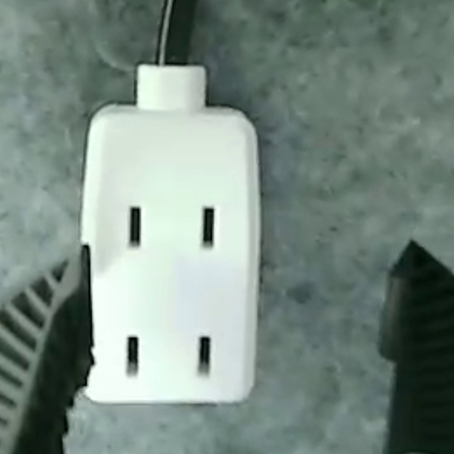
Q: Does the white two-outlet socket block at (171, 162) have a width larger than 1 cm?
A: yes
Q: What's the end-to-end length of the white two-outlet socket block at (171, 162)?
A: 5.2 cm
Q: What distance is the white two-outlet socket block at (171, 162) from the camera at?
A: 11.7 cm
